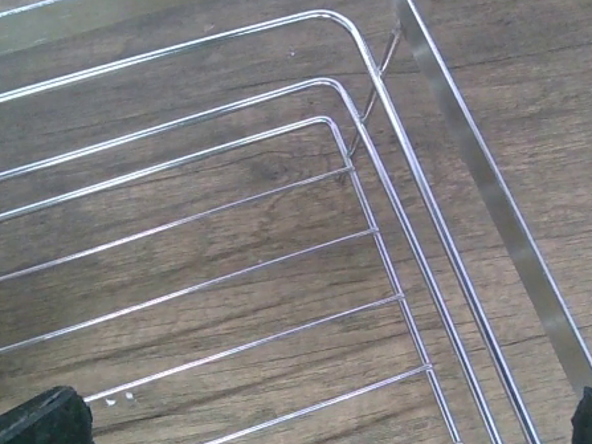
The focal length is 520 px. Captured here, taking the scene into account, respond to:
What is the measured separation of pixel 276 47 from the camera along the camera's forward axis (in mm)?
284

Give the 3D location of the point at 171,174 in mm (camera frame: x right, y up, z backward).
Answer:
(-62, 24, -262)

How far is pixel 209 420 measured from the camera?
0.220 metres

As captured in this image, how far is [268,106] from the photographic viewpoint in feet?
0.891

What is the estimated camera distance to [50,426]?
8.4 cm

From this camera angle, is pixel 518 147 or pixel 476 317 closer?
pixel 476 317

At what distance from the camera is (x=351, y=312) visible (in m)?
0.217

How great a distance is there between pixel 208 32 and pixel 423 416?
0.226 metres

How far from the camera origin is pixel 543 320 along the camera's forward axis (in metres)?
0.126

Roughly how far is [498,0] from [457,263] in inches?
7.84

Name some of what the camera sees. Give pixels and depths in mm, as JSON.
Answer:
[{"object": "rack", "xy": [485, 195], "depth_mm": 139}]

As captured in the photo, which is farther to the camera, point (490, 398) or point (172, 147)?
point (172, 147)

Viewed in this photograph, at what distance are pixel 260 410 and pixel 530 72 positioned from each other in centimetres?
21.7

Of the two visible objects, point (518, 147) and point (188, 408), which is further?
point (518, 147)

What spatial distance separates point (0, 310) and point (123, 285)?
0.058 metres

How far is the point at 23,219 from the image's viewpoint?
259mm

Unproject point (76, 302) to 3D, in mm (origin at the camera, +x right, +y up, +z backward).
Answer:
(-101, -37, -243)

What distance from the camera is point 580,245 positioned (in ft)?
0.766
